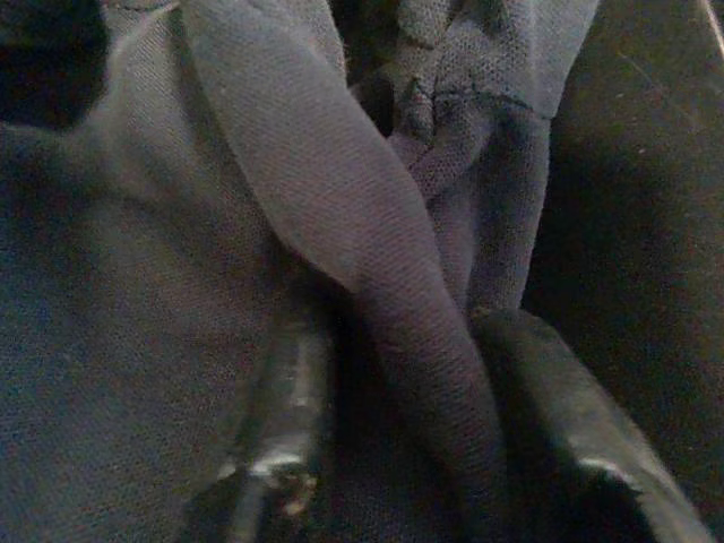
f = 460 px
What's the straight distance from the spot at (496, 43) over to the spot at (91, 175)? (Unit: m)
0.102 m

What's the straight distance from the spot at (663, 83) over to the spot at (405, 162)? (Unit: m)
0.086 m

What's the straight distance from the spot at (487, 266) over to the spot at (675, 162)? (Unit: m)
0.075 m

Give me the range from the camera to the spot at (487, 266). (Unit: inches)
4.0 in

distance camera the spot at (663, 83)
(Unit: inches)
4.9 in

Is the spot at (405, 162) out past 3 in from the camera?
yes

